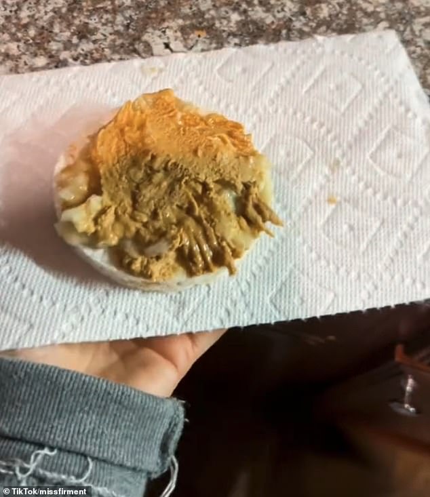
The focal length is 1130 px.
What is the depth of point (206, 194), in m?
0.475
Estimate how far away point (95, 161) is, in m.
0.478
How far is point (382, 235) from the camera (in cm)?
50.4
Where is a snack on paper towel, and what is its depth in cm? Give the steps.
Location: (164, 195)
Edges: (56, 199), (270, 189)
Size in the image = √((270 - 56)² + (199 - 189)²) = 214 px
Physical size ≈ 9.0 cm
Depth = focal length · physical size / size in the image = 1130 · 9.0 / 214 = 47.5 cm
